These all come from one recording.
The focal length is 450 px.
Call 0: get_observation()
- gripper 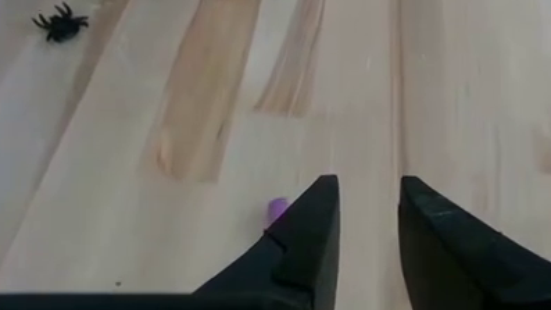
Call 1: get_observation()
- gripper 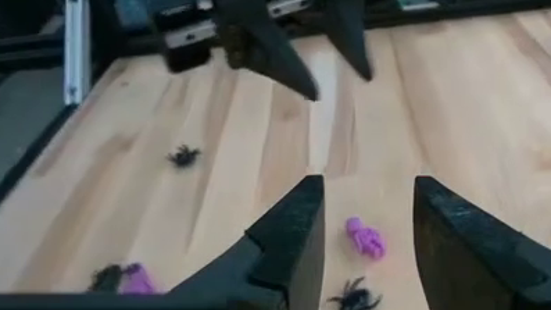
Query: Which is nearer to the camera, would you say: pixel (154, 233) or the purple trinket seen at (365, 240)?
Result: The purple trinket seen at (365, 240).
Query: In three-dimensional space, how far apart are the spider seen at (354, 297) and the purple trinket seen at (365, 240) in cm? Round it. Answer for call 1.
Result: 4cm.
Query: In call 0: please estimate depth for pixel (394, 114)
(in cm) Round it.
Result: 27cm.
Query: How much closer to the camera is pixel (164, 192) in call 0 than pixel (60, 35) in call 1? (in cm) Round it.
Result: 45cm.
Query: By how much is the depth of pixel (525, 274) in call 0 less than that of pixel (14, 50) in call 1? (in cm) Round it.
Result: 63cm.
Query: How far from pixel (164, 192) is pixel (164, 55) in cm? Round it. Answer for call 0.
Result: 9cm.
